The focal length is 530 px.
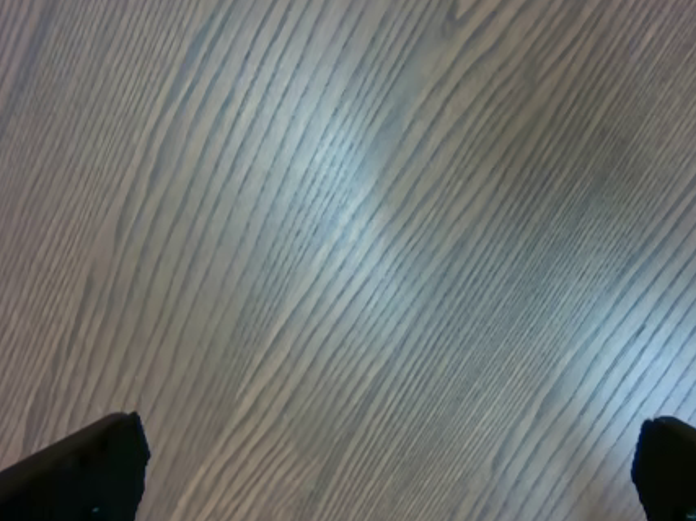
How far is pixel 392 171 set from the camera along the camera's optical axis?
30.9 cm

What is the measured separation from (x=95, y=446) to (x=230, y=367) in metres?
0.275

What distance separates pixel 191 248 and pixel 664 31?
11.83 inches

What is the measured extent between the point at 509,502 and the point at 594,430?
0.246 feet

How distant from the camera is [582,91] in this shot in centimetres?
28.3

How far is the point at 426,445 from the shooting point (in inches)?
13.63

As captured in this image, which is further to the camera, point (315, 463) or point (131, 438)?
point (315, 463)

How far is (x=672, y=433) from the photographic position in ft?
0.265

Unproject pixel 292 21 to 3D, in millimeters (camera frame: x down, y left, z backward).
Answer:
(-135, 31, -298)

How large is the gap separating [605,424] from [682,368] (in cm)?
5.8

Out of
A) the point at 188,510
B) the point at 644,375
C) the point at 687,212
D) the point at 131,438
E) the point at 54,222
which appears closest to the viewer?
the point at 131,438

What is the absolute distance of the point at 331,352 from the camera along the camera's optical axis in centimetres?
34.1

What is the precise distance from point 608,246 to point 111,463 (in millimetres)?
289

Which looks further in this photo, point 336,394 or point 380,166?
point 336,394

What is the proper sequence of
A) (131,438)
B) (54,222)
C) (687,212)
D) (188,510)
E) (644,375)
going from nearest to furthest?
(131,438) → (687,212) → (644,375) → (54,222) → (188,510)

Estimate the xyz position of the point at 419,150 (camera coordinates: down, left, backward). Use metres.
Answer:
(-0.064, -0.042, -0.304)

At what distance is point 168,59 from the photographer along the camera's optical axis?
31.3 centimetres

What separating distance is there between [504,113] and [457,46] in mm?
46

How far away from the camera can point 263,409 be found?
14.05 inches

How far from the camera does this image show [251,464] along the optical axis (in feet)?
1.206

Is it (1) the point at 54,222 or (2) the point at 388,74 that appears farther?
(1) the point at 54,222

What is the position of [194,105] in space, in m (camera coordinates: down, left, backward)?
(-0.092, 0.089, -0.317)

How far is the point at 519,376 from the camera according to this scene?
32.7 cm
